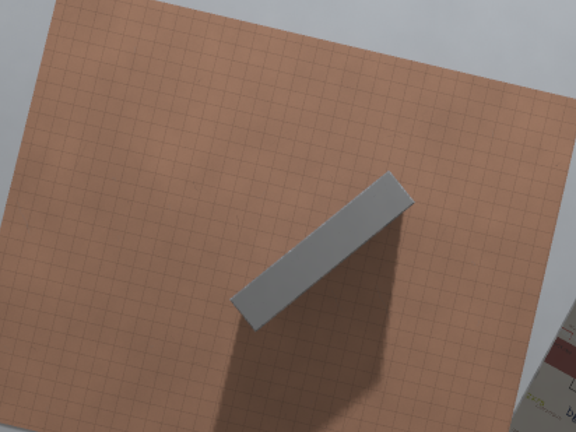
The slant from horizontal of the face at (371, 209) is 0 degrees.
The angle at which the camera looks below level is 85 degrees.
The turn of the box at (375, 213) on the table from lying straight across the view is 39 degrees.
